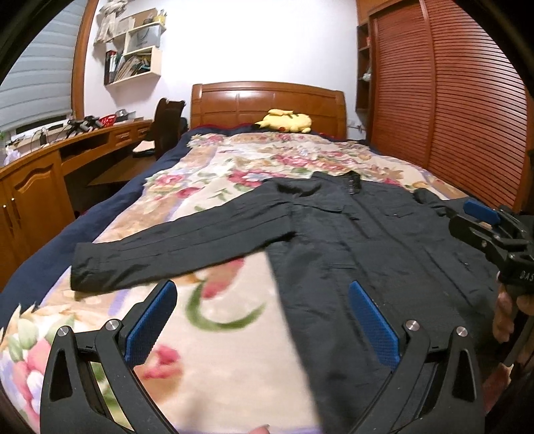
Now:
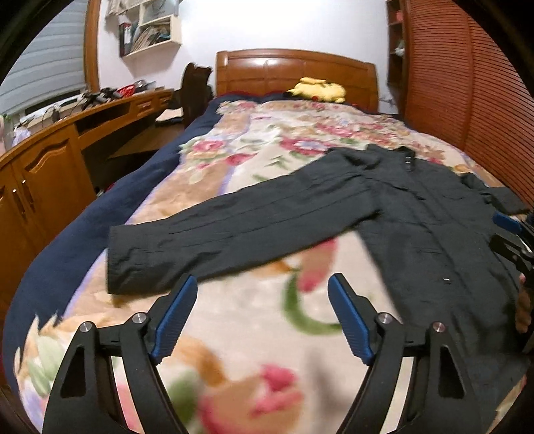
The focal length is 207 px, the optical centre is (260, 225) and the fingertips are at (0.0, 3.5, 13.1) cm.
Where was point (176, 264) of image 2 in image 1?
[117, 271]
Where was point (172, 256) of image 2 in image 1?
[115, 266]
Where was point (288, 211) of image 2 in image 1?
[208, 236]
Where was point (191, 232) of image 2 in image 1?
[133, 250]
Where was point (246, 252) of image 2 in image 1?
[167, 266]
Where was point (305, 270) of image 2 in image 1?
[210, 281]
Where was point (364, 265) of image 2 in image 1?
[264, 280]
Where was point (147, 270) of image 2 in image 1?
[98, 274]
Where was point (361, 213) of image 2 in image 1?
[272, 236]
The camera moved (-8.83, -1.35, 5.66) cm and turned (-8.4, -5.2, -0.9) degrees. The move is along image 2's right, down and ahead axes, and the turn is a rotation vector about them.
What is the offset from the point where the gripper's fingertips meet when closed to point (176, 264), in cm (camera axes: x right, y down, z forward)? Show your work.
Match in image 1: (117, 271)
Lens distortion: too large to triangulate
Depth ≈ 18.8 cm
Right of the camera ≈ -8.3 cm
Down from the camera ≈ 3.8 cm
Offset = (right, down, depth) - fingertips = (-8.3, 3.8, 18.8) - (0.0, 3.5, 13.1) = (-8.3, 0.3, 5.7) cm
Between the fingers? no
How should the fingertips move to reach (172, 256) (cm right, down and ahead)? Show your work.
Match in image 1: (115, 266)
Lens distortion: too large to triangulate
Depth ≈ 19.0 cm
Right of the camera ≈ -8.8 cm
Down from the camera ≈ 3.1 cm
Offset = (right, down, depth) - fingertips = (-8.8, 3.1, 19.0) - (0.0, 3.5, 13.1) = (-8.8, -0.4, 5.9) cm
Between the fingers? no
